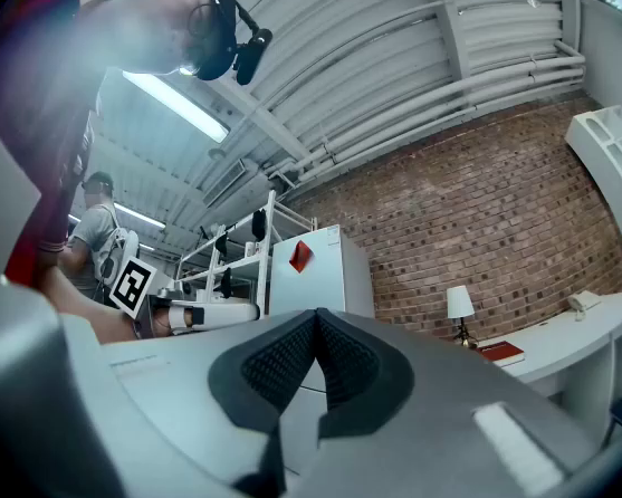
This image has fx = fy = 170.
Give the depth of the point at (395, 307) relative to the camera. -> 1.18 m.
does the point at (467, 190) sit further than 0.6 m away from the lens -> Yes.
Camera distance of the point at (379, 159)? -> 1.65 m.
